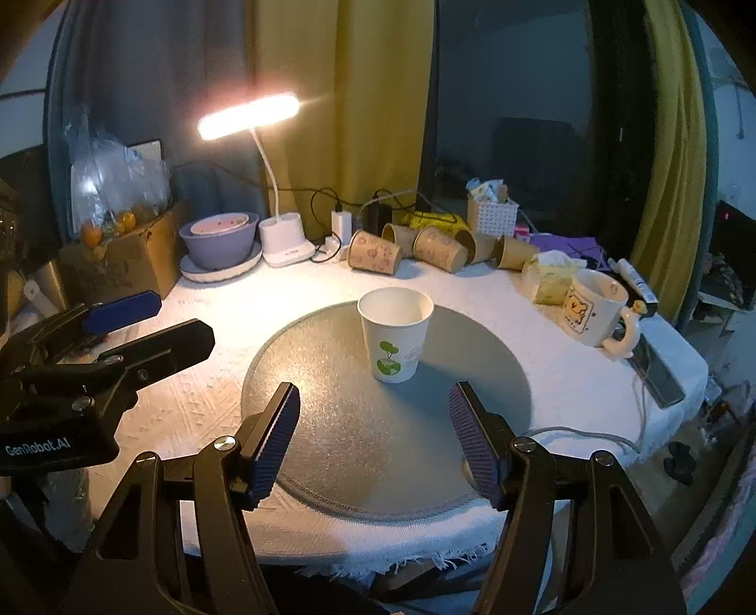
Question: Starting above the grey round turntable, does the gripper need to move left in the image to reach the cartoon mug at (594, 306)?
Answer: No

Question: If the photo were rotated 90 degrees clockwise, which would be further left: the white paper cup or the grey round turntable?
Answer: The grey round turntable

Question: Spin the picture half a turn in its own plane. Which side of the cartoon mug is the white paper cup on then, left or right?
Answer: Right

